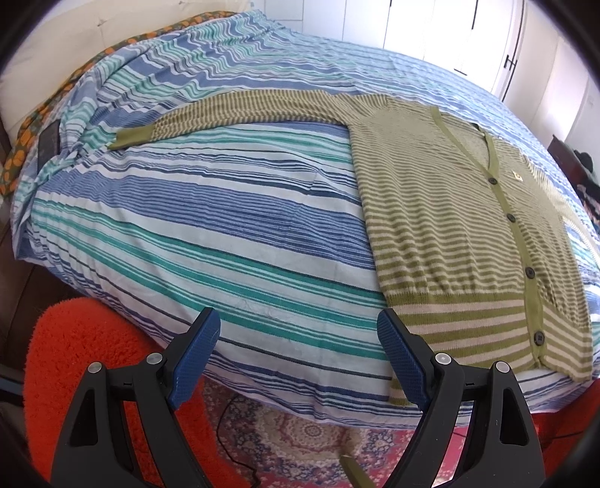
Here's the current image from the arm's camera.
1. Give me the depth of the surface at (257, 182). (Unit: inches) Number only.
8.6
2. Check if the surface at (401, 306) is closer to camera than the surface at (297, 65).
Yes.
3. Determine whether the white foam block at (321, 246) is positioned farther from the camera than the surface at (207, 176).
No white foam block in view.
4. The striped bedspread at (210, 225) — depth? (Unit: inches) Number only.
7.2
